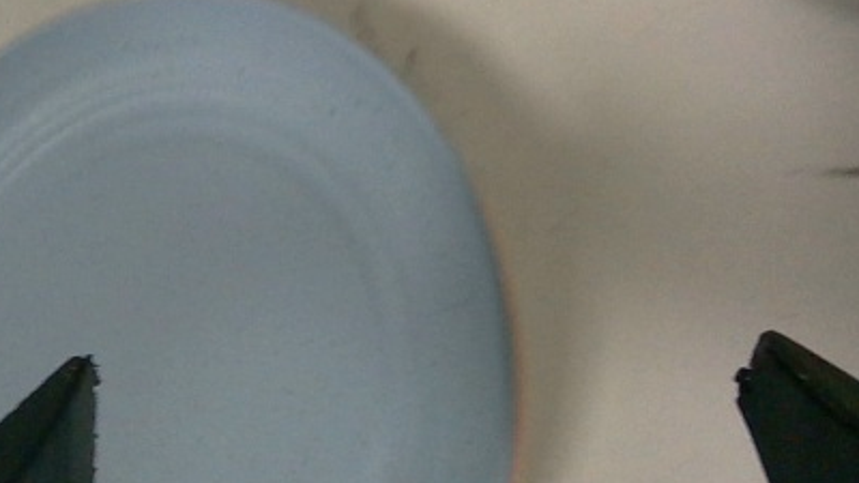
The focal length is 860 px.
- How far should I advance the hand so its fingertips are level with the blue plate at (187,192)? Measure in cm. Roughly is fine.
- ~15cm
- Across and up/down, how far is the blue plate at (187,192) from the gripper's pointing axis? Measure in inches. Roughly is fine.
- 2in to the left / 3in down
